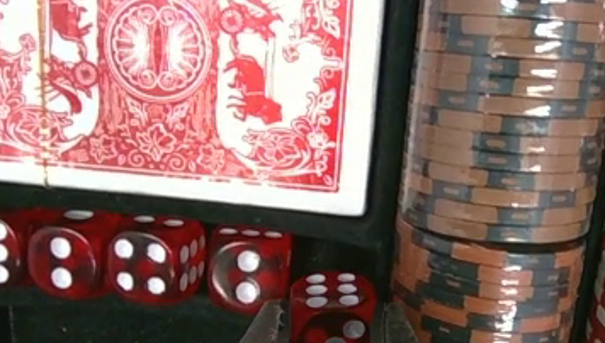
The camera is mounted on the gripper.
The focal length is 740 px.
What is the distance between the camera and the spot at pixel column 174, row 134, in centimeters?
16.1 cm
The spot at pixel column 228, row 330 or the spot at pixel column 593, row 330: which one is farther away from the camera?
the spot at pixel column 228, row 330
So how far away from us is the spot at pixel column 216, row 228 in this picture, in centimeters?
17.1 cm
